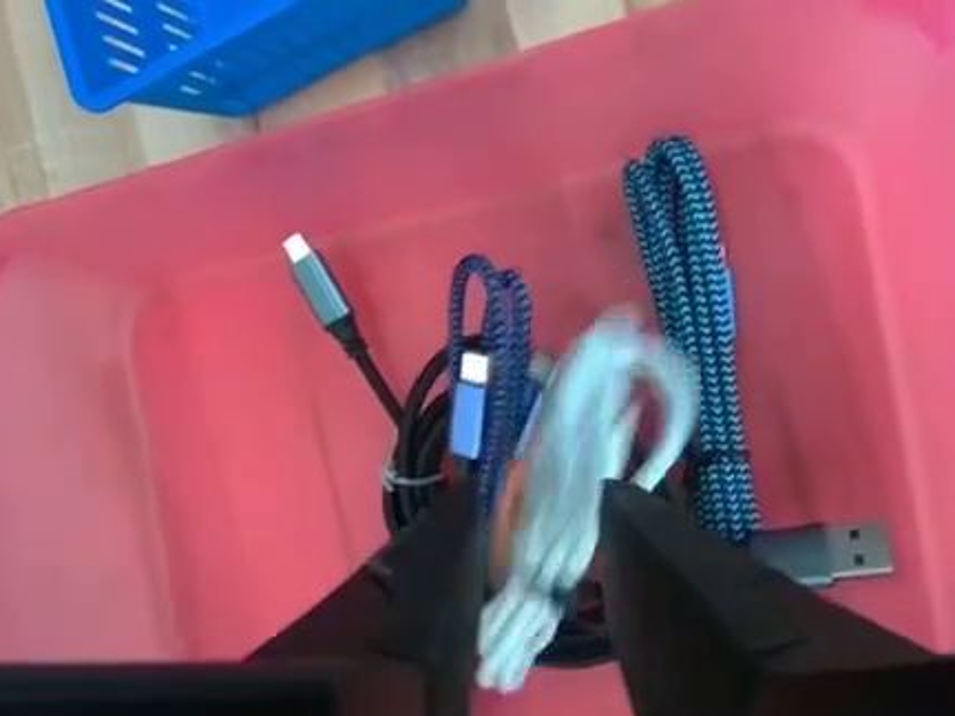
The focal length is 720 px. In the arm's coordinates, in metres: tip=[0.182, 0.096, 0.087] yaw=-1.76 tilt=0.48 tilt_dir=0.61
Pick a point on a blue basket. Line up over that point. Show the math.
Blue basket: pixel (211, 56)
Going straight down, the gripper lands at: (646, 447)
Offset right in the picture ≈ -0.101 m
Offset up in the picture ≈ 0.100 m
Picture right, in the arm's axes = (cos(yaw), sin(yaw)) = (cos(-1.76), sin(-1.76)) = (-0.188, -0.982)
Picture up, in the arm's axes = (-sin(yaw), cos(yaw)) = (0.982, -0.188)
Move = offset right · picture right + offset up · picture up = -0.101 · (-0.188, -0.982) + 0.100 · (0.982, -0.188) = (0.117, 0.080) m
Target = tip + move = (0.182, 0.096) + (0.117, 0.080) = (0.299, 0.176) m
Length of the move = √(0.117² + 0.080²) = 0.142 m
Already lined up (within 0.02 m)? 0.142 ≥ 0.02, so no
